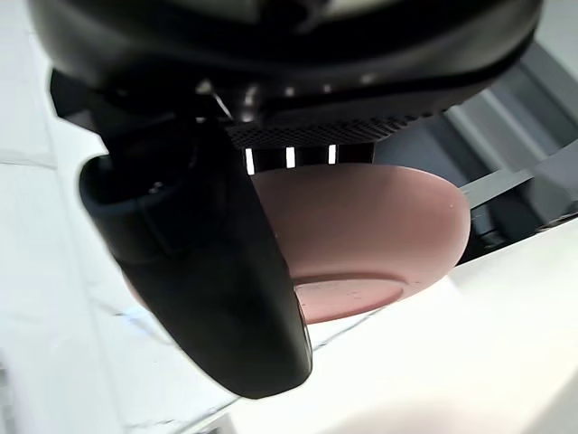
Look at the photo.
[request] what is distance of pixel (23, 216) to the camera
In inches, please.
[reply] About 23.8 inches from the camera.
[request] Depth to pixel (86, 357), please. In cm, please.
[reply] I'd say 52.7 centimeters.
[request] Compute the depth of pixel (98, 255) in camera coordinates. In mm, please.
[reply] 612 millimeters from the camera.
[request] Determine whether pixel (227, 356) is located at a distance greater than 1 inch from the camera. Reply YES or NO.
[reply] YES
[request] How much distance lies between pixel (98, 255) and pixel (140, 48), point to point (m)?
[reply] Best guess: 0.716 meters.
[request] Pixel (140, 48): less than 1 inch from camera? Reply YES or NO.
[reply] NO
